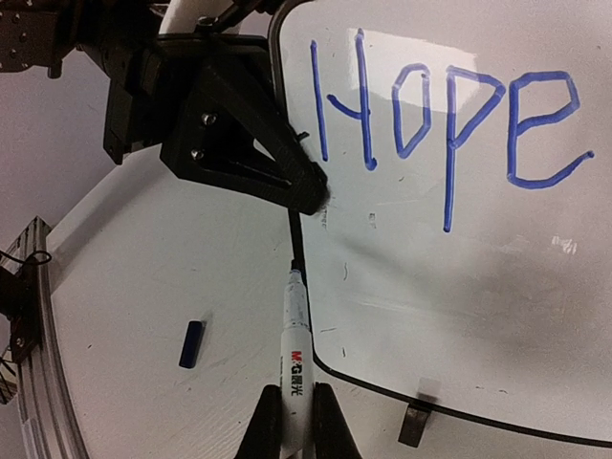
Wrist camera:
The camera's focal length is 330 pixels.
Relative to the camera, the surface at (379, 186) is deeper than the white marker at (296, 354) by 3.4 cm.
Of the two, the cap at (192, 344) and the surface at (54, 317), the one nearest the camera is the cap at (192, 344).
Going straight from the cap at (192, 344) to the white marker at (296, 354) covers 19.9 cm.
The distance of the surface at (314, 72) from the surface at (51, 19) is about 16.2 cm.
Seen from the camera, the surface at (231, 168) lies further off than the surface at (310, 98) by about 3.0 cm.
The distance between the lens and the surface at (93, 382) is 27.7 cm.
